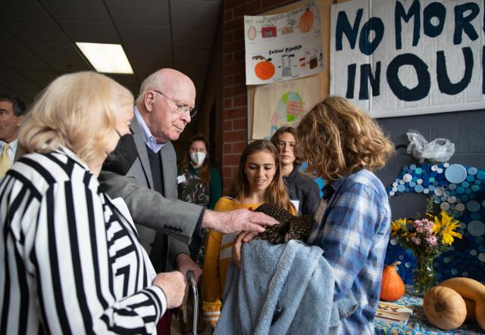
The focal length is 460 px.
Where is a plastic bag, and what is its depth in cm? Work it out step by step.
Location: (429, 147)
Edge pixels: (409, 143), (452, 154)
Apparent size = √((452 − 409)² + (154 − 143)²) = 44 px
True size ≈ 20.4 cm
Depth = focal length × true size / apparent size = 460 × 20.4 / 44 = 213.3 cm
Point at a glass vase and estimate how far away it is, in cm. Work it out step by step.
Location: (423, 275)
Edge pixels: (420, 296), (426, 256)
Apparent size = √((426 − 420)² + (296 − 256)²) = 40 px
True size ≈ 16.9 cm
Depth = focal length × true size / apparent size = 460 × 16.9 / 40 = 194.3 cm
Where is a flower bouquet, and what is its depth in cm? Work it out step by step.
Location: (426, 243)
Edge pixels: (418, 296), (432, 199)
Apparent size = √((432 − 418)² + (296 − 199)²) = 98 px
True size ≈ 41.2 cm
Depth = focal length × true size / apparent size = 460 × 41.2 / 98 = 193.4 cm
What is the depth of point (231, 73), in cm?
301.0
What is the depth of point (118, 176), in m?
1.62
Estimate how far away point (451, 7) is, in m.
2.11
